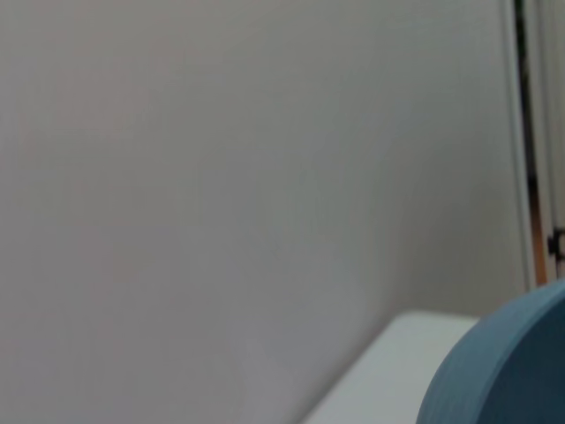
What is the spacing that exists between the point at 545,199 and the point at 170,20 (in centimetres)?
170.1

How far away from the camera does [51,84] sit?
35.5 cm

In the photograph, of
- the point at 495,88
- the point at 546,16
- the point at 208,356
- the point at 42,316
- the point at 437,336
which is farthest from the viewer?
the point at 546,16

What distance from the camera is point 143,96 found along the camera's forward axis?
409mm

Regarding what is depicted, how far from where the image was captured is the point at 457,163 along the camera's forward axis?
88.1cm

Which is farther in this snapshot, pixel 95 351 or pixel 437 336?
pixel 437 336

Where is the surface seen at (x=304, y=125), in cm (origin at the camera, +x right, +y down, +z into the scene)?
(2.9, -9.3, 56.3)

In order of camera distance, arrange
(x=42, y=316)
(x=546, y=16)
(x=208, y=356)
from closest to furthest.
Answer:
(x=42, y=316) → (x=208, y=356) → (x=546, y=16)

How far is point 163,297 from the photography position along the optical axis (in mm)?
424

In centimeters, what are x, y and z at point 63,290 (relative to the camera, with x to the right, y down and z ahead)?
(-14.2, 5.0, 36.0)

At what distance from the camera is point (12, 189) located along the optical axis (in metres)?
0.34

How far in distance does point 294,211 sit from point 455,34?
1.640ft

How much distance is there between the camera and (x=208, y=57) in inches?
18.06

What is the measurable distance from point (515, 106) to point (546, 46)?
0.73 meters

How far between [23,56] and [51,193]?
88 millimetres

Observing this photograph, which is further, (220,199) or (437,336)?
(437,336)

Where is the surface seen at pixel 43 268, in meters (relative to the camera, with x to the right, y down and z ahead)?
(-0.150, 0.035, 0.350)

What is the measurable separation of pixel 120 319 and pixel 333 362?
0.29 m

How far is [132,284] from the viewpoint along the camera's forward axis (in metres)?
0.40

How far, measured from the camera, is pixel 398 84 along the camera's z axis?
71.9cm

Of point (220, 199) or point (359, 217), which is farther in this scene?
point (359, 217)

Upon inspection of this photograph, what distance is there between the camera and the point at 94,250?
14.84 inches

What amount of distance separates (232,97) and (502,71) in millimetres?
758
